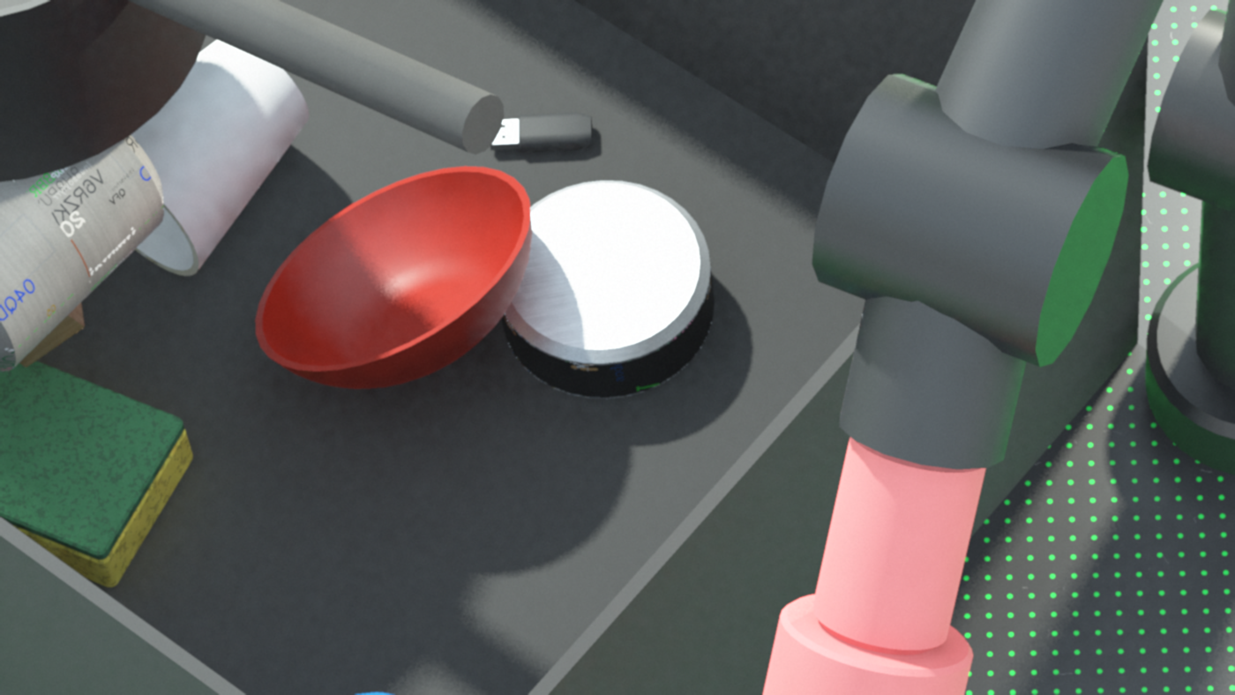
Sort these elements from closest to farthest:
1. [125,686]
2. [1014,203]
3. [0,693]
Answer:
[1014,203], [125,686], [0,693]

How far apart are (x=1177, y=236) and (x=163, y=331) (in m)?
0.41

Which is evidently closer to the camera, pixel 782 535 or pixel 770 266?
pixel 782 535

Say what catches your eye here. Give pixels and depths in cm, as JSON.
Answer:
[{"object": "bowl", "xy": [400, 280], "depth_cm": 186.6}]

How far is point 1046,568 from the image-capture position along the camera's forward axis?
1.80m

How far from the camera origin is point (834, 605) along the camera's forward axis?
141.9 cm

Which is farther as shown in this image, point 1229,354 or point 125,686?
point 1229,354

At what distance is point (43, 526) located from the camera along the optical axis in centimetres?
180.3

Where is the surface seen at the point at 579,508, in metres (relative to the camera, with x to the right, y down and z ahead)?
(-0.015, 0.063, 1.822)

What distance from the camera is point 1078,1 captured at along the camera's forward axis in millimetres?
1368

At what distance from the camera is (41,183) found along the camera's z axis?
1753 millimetres

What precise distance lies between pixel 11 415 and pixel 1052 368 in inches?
15.99

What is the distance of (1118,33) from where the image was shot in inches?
54.07

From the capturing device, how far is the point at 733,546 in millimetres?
1602

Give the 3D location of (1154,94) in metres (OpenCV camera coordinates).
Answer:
(0.218, -0.103, 1.905)

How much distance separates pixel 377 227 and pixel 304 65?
0.779 feet

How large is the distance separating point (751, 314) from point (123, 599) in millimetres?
273

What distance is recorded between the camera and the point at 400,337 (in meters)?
1.84
